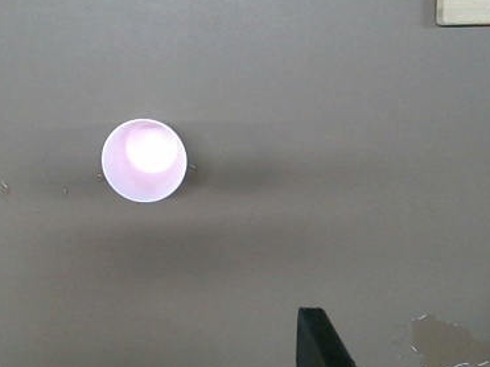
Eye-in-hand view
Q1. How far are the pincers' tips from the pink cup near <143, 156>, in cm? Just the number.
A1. 36.7

